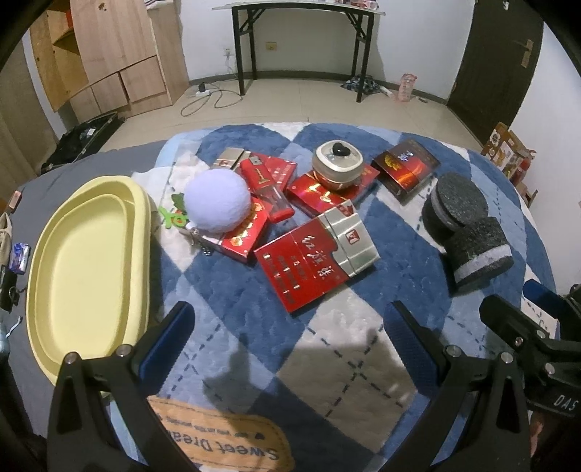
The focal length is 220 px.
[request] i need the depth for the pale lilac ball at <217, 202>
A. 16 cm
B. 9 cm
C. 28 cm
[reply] A
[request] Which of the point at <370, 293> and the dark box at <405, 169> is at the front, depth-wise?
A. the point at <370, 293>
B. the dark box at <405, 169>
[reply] A
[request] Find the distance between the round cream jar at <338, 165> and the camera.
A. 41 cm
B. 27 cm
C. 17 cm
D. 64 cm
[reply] C
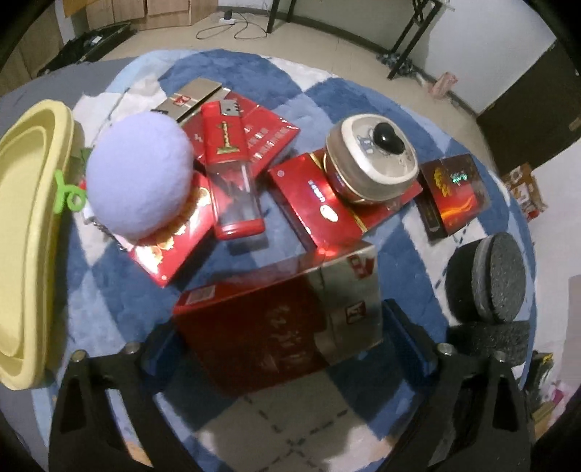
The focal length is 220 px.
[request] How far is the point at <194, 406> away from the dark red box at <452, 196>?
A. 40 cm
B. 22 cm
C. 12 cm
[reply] B
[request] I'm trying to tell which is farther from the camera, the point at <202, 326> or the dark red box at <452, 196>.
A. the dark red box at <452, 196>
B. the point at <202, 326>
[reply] A
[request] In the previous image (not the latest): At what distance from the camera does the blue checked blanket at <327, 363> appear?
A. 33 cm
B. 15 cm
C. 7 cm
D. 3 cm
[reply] B
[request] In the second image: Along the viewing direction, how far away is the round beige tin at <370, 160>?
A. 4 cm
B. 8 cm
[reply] B
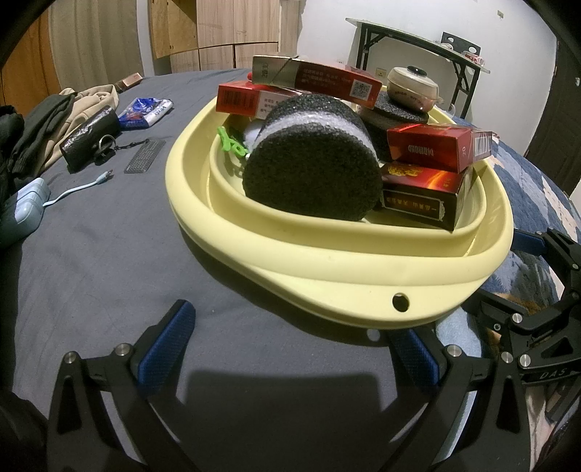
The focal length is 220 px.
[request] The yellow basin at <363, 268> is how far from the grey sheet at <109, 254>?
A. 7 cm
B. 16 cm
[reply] B
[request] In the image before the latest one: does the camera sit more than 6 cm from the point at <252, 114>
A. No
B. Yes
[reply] B
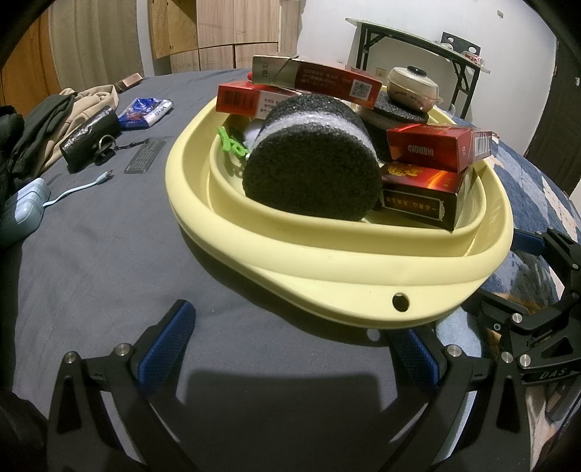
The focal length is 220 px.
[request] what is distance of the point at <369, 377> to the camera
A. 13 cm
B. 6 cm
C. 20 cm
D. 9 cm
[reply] D
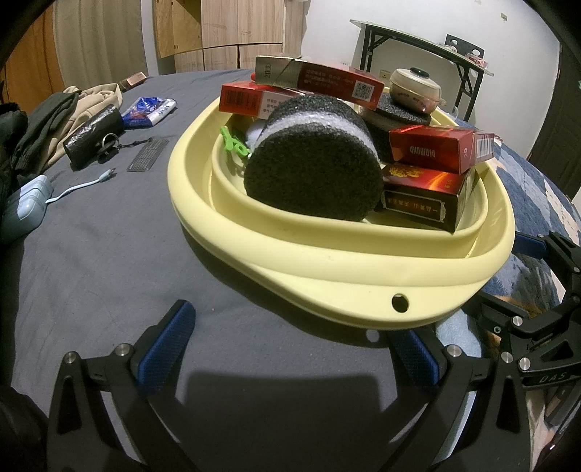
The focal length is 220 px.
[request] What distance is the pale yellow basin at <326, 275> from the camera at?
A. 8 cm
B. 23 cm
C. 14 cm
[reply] A
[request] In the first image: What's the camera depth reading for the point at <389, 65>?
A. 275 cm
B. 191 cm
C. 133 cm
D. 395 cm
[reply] C
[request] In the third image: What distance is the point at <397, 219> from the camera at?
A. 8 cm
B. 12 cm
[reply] B
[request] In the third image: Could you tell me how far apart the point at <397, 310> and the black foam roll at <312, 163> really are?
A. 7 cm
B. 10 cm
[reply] A
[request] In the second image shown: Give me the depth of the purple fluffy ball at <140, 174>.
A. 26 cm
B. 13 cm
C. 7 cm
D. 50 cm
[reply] C
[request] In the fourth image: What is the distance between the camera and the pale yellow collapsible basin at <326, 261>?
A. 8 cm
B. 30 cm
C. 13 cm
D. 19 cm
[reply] A
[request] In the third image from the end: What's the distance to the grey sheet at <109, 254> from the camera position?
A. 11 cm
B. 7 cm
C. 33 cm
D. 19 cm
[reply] A
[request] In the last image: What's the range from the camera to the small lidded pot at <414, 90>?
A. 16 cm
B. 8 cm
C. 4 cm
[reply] A
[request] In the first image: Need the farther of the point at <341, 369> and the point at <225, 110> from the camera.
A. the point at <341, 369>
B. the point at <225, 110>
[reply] B
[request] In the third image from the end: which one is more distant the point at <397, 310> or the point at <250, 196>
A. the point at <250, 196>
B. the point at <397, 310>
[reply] A
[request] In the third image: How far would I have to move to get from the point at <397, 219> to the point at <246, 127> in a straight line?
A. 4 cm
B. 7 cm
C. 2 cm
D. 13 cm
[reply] D
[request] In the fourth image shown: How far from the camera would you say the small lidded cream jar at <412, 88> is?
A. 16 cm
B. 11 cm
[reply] A
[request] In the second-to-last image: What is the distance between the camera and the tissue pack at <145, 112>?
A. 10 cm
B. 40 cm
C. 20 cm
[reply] C
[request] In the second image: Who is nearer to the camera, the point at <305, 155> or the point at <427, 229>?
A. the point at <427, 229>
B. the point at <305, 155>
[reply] B
